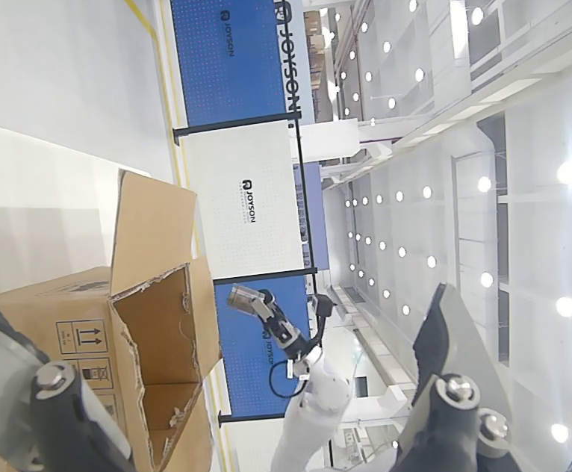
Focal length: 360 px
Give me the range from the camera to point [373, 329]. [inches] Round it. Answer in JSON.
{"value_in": 280}
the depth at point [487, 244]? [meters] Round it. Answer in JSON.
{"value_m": 5.00}
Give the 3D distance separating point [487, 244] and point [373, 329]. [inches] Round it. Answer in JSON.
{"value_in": 115}
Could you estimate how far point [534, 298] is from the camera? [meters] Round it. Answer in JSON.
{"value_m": 4.34}
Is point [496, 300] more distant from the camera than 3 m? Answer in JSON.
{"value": true}
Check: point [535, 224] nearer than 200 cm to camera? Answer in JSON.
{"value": false}
